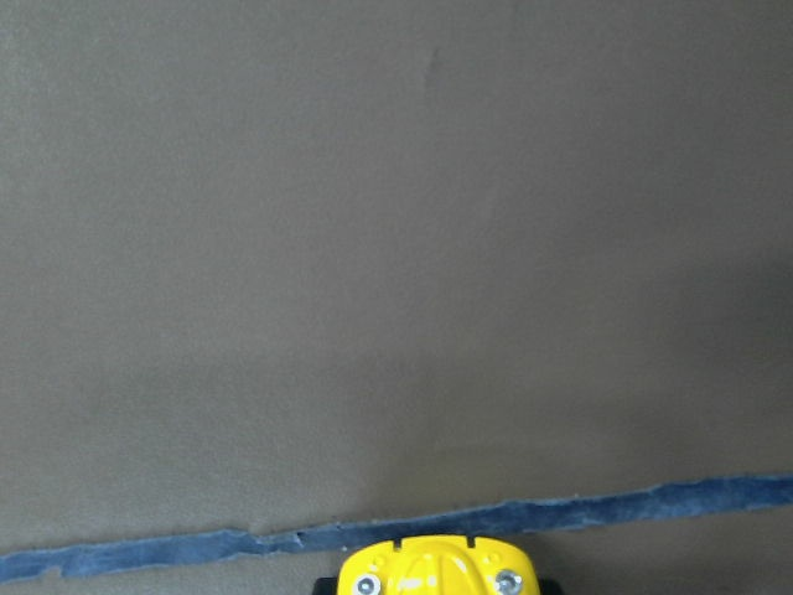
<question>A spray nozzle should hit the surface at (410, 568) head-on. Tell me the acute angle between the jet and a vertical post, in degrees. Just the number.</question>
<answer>62</answer>
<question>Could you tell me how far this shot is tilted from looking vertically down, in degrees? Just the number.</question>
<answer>13</answer>
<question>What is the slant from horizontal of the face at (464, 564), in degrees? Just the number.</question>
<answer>67</answer>
